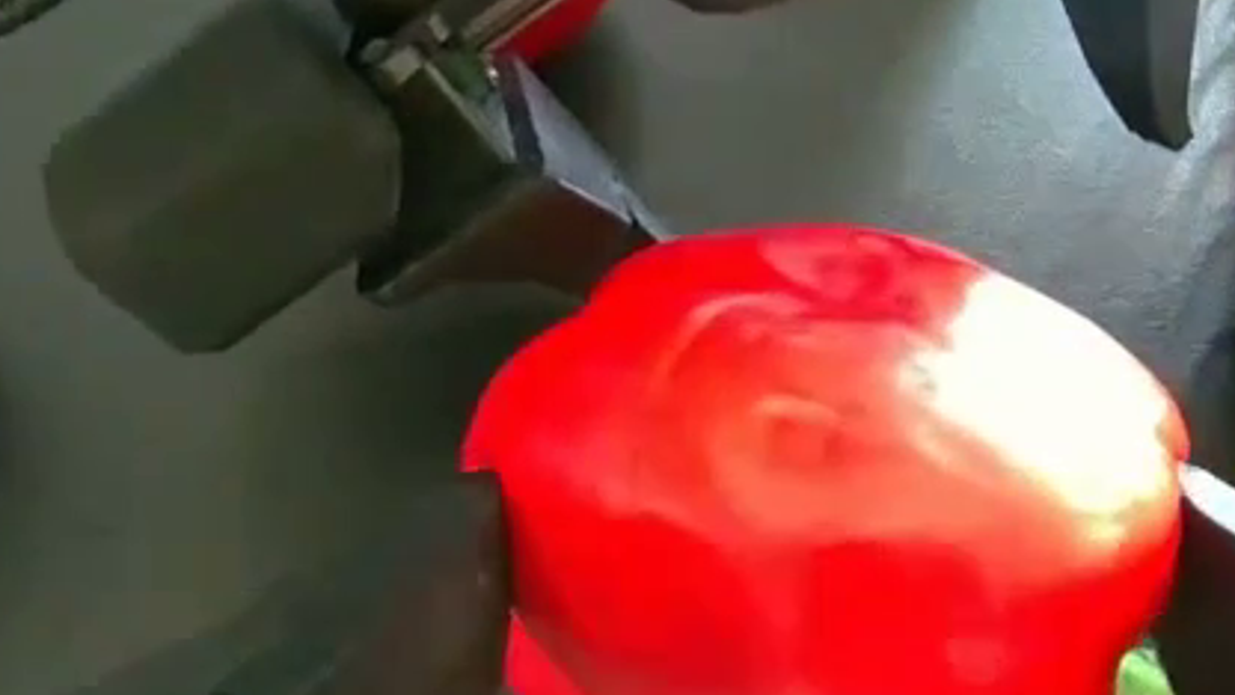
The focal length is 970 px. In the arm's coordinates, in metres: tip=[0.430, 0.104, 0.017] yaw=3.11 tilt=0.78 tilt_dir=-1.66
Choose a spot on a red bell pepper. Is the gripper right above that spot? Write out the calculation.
Red bell pepper: pixel (823, 545)
Going straight down, the gripper lands at: (857, 532)
Offset right in the image ≈ -0.007 m
Offset up in the image ≈ -0.008 m
Image right, in the arm's axes = (cos(yaw), sin(yaw)) = (cos(3.11), sin(3.11)) = (-1.000, 0.032)
Image up, in the arm's axes = (-sin(yaw), cos(yaw)) = (-0.032, -1.000)
Move = offset right * image right + offset up * image up = -0.007 * (-1.000, 0.032) + (-0.008) * (-0.032, -1.000) = (0.007, 0.008) m
Goal = tip + move = (0.430, 0.104) + (0.007, 0.008) = (0.437, 0.112) m
Length of the move = sqrt(0.007^2 + 0.008^2) = 0.011 m
Lined up (within 0.02 m)? 0.011 < 0.02, so yes
